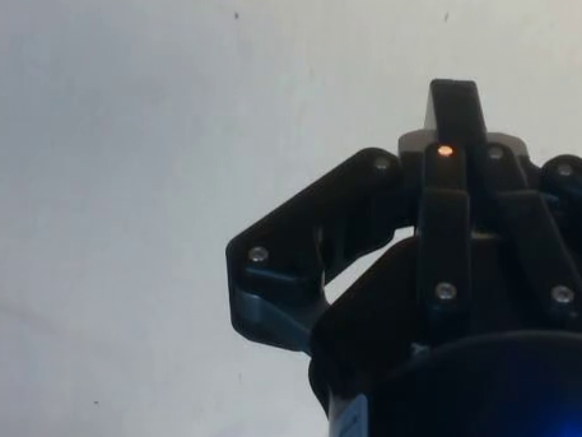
1. Estimate the camera's range to point (x=168, y=334).
~629 mm.
2. Estimate the camera's range to point (x=389, y=49).
~451 mm.
3. Estimate the camera's range to point (x=524, y=103).
~472 mm.
4. Estimate the camera's range to point (x=227, y=24).
~447 mm.
5. Estimate the camera's range to point (x=77, y=82).
~477 mm.
6. Estimate the camera's range to point (x=442, y=292).
~132 mm.
7. How far from the camera would you say point (x=163, y=181) is?
~525 mm.
